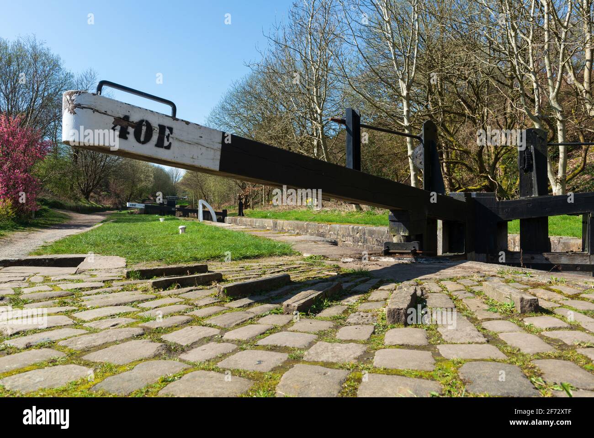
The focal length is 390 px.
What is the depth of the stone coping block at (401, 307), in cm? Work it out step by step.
Edges: (410, 285), (391, 324)
Actual span: about 30.2 cm
Span in the image = sqrt((410 - 391)^2 + (324 - 285)^2) = 43 px
Depth = focal length * actual span / span in the image = 390 * 30.2 / 43 = 273.9 cm
